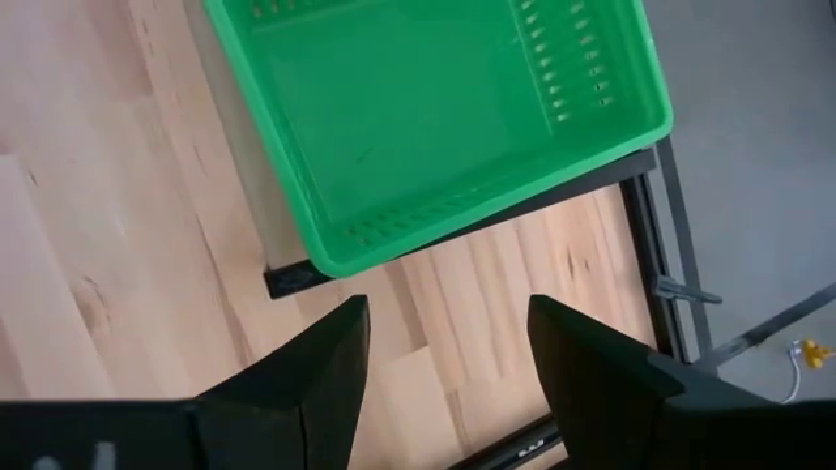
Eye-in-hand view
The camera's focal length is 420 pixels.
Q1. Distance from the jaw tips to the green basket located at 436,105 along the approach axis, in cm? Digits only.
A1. 12.1

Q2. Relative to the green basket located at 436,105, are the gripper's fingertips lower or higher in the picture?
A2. lower

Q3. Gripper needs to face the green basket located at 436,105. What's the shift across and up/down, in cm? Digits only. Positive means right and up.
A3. -0.1, 4.4

